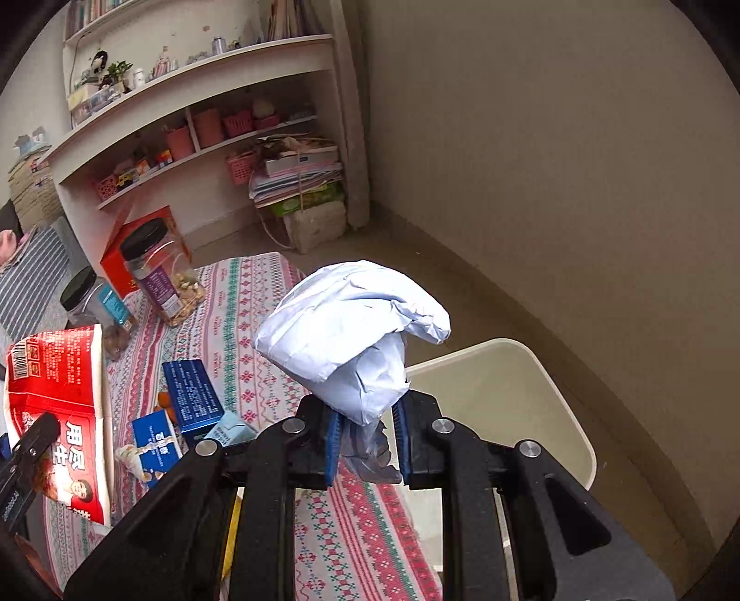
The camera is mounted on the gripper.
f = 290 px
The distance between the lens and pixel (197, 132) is 77.0 centimetres.
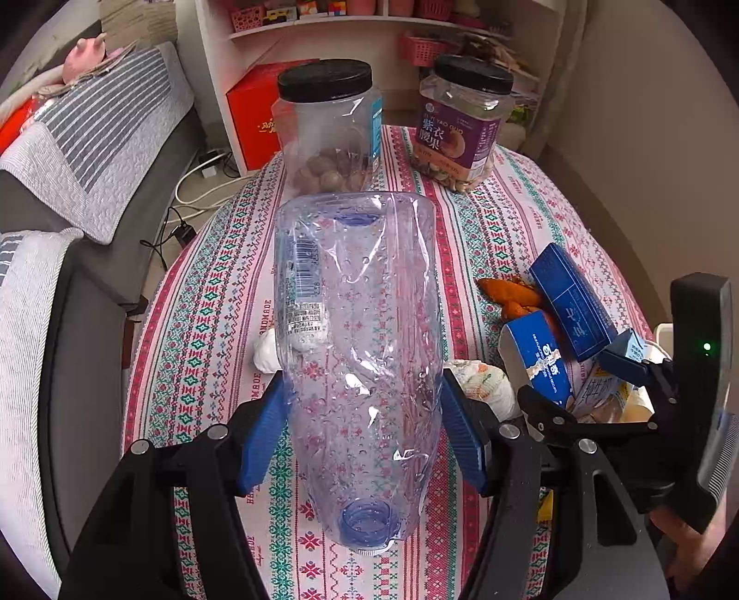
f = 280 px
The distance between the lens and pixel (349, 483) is 11.6 centimetres.
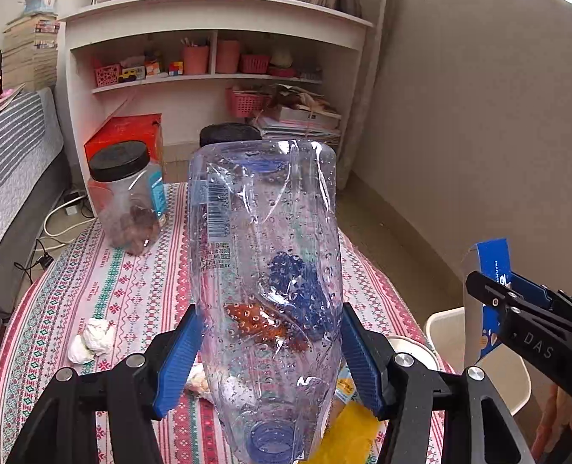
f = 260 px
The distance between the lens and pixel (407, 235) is 88.9 centimetres.
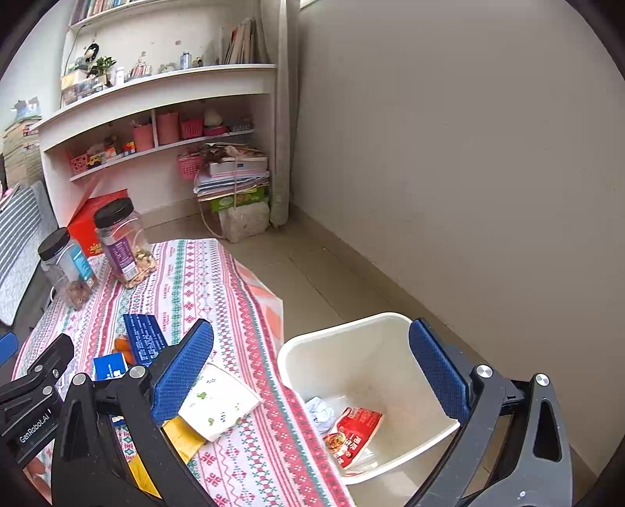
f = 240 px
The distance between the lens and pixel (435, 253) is 55.6 centimetres.
